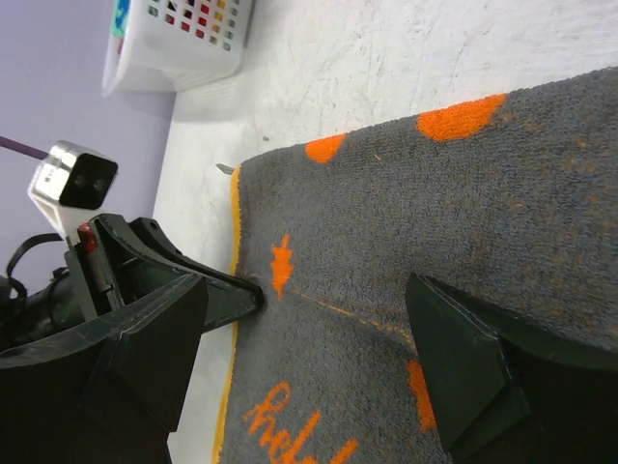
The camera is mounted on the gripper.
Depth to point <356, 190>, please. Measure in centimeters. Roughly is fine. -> 20
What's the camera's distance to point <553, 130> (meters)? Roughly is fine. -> 0.12
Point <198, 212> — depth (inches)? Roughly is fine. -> 17
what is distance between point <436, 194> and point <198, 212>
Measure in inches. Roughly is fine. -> 13
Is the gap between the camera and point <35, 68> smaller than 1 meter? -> Yes
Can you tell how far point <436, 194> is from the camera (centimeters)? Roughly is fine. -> 16
